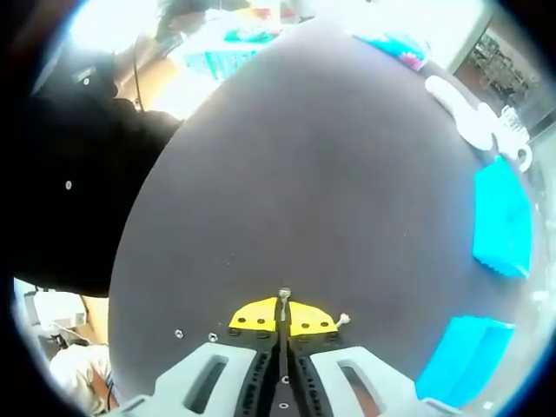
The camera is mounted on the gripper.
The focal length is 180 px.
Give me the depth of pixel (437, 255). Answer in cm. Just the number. 12.7
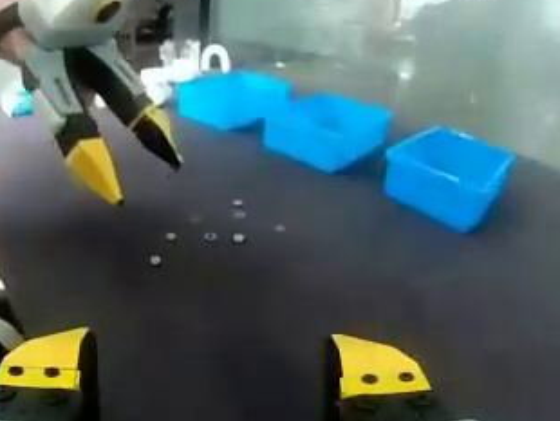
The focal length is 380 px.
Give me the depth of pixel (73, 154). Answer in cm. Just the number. 22.7
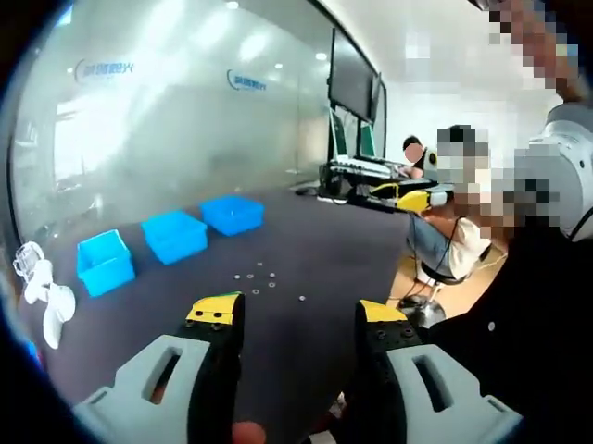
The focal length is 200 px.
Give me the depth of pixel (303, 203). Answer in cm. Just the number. 76.6
